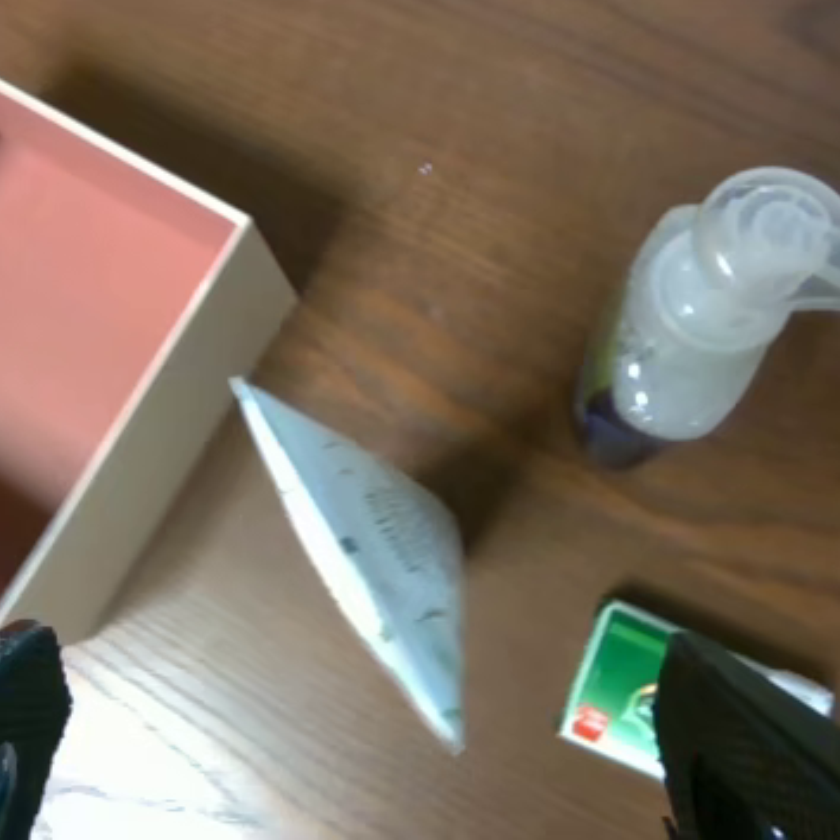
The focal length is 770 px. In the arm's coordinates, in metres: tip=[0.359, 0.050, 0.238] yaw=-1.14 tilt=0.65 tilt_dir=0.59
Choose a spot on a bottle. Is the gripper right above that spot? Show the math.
Bottle: at (765, 255)
Where the gripper would land: (375, 658)
Offset right in the picture ≈ 0.089 m
Offset up in the picture ≈ 0.088 m
Picture right, in the arm's axes = (cos(yaw), sin(yaw)) = (cos(-1.14), sin(-1.14)) = (0.418, -0.909)
Picture up, in the arm's axes = (-sin(yaw), cos(yaw)) = (0.909, 0.418)
Move = offset right × picture right + offset up × picture up = 0.089 × (0.418, -0.909) + 0.088 × (0.909, 0.418) = (0.117, -0.044) m
Goal = tip + move = (0.359, 0.050) + (0.117, -0.044) = (0.476, 0.006) m
Length of the move = √(0.117² + (-0.044)²) = 0.125 m
Lined up (within 0.02 m)? 0.125 ≥ 0.02, so no
